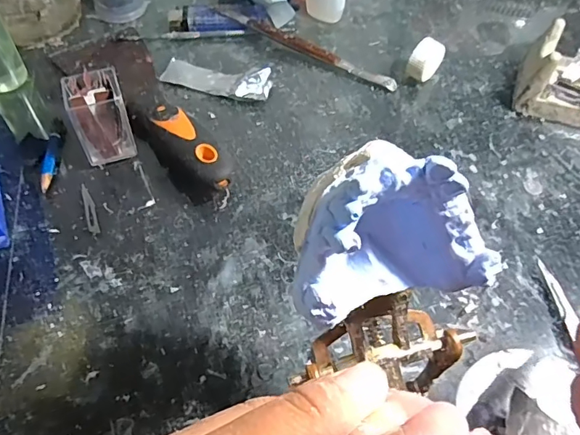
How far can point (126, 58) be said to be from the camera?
14.80 inches

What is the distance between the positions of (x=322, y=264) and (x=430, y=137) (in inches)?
8.76

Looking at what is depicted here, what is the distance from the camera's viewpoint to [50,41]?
392mm

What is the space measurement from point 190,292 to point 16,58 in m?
0.245

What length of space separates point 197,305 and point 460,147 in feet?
0.682

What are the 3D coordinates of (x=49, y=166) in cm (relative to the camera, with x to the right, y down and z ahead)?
(-16.1, -3.4, 31.1)

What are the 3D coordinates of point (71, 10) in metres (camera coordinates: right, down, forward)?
(-0.183, -0.173, 0.393)

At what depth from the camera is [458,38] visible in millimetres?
414

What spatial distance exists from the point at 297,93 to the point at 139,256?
174 millimetres

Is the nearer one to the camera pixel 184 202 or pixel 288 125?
pixel 184 202

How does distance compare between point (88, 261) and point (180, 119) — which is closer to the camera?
point (88, 261)

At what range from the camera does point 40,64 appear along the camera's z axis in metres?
0.381

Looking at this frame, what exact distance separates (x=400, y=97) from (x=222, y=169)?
0.515 feet

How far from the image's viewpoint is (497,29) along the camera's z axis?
42.7 cm

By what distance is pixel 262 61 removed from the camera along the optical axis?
0.389 meters

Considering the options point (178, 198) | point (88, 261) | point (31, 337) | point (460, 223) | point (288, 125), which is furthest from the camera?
point (288, 125)

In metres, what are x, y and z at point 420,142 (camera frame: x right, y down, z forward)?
(0.091, -0.052, 0.343)

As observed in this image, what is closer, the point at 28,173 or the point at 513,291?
the point at 513,291

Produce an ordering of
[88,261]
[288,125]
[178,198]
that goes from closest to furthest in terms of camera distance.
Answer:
[88,261] → [178,198] → [288,125]

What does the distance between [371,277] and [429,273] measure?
2.1 centimetres

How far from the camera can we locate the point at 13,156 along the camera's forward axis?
328mm

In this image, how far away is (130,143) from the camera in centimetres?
32.6

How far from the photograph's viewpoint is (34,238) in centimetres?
28.7
